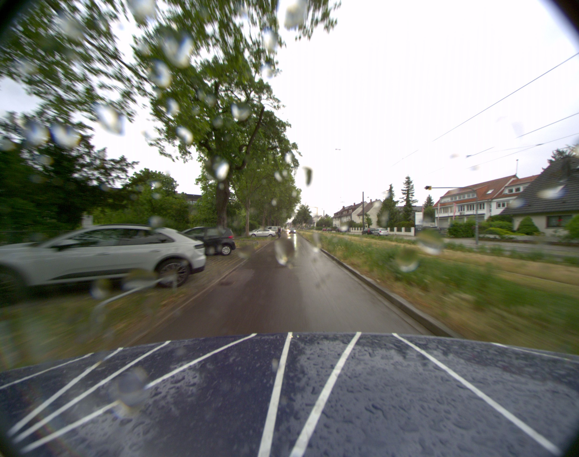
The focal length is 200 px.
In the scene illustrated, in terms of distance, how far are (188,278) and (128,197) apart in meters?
9.05

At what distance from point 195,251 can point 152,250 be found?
1032 mm

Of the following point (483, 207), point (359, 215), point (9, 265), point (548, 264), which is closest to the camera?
point (9, 265)

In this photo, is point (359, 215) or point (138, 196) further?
point (359, 215)

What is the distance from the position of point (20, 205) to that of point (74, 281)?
5.70 m

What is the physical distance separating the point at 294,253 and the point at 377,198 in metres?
66.4

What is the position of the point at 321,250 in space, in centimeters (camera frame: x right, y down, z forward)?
(206, 132, 1372)

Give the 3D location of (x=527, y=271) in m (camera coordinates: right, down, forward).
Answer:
(8.53, 1.46, 7.33)

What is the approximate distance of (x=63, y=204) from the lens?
9.17 meters

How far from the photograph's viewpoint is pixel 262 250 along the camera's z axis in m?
15.6

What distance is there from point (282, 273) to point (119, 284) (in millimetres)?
4636

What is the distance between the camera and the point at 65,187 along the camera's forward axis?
30.0 feet

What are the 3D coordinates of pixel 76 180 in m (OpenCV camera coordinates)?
(-9.99, -2.33, 9.49)

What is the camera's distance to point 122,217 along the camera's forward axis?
1307 cm

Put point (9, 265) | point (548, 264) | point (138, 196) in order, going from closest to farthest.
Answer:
point (9, 265)
point (548, 264)
point (138, 196)

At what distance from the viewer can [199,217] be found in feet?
83.7

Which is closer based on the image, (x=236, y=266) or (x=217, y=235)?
(x=236, y=266)

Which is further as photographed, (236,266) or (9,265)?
(236,266)

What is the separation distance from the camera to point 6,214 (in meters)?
6.71

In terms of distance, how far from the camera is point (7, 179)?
7.02 metres

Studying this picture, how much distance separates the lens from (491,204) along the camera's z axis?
153 feet

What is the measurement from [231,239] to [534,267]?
13.5 meters

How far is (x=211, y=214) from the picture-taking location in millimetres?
25678
